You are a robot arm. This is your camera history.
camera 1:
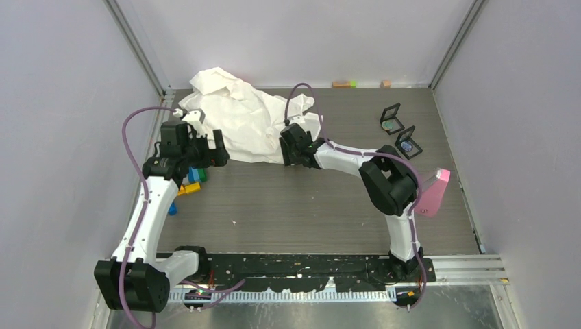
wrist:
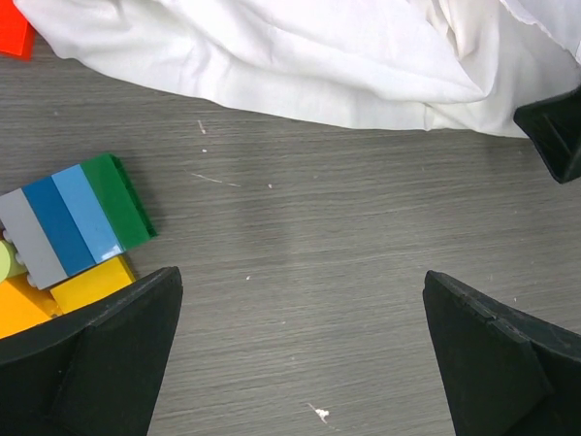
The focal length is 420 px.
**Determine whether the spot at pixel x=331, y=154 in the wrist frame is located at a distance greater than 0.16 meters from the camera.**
yes

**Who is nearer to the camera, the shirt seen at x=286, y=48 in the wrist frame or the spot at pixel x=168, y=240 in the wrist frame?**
shirt seen at x=286, y=48 in the wrist frame

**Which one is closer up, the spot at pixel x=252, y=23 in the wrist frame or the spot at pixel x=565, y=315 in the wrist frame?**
spot at pixel x=252, y=23 in the wrist frame

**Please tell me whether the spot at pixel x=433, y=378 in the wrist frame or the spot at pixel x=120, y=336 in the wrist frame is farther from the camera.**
spot at pixel x=433, y=378 in the wrist frame

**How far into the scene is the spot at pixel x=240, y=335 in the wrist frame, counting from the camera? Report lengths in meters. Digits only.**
0.327

